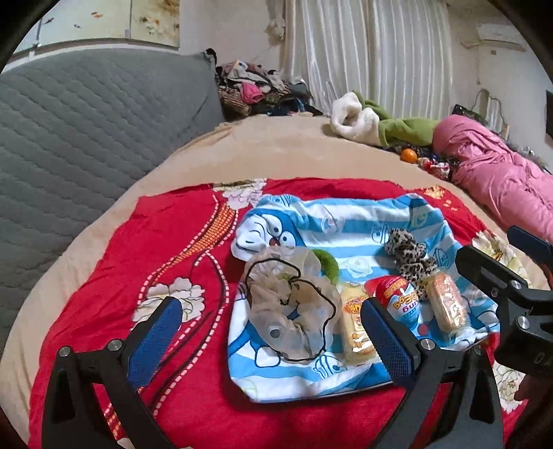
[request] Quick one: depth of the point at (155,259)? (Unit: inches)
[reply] approximately 10.8in
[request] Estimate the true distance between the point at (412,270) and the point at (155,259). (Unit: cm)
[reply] approximately 35.3cm
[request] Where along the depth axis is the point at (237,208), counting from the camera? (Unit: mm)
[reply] approximately 371mm
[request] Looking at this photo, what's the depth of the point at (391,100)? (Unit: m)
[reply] approximately 1.859m
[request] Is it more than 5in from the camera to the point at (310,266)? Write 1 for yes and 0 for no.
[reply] 1
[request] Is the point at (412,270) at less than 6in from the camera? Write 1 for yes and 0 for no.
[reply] 0
